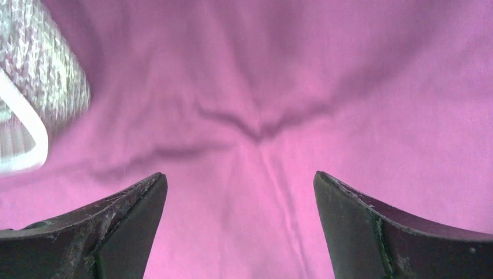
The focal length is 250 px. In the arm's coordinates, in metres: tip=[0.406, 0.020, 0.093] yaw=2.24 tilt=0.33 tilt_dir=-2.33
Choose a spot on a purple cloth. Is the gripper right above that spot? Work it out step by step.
Purple cloth: pixel (256, 92)
Where the gripper would land: (245, 122)
Gap right in the image ≈ 0.008 m
Gap up in the image ≈ 0.027 m
Image right, in the arm's axes = (cos(yaw), sin(yaw)) = (cos(2.24), sin(2.24)) = (-0.620, 0.784)
Image up, in the arm's axes = (-sin(yaw), cos(yaw)) = (-0.784, -0.620)
Move = gap right × image right + gap up × image up = 0.008 × (-0.620, 0.784) + 0.027 × (-0.784, -0.620) = (-0.026, -0.010) m
New position = tip + move = (0.406, 0.020) + (-0.026, -0.010) = (0.380, 0.010) m
Distance to move = √((-0.026)² + (-0.010)²) = 0.028 m
Lined up (within 0.02 m)? 0.028 ≥ 0.02, so no
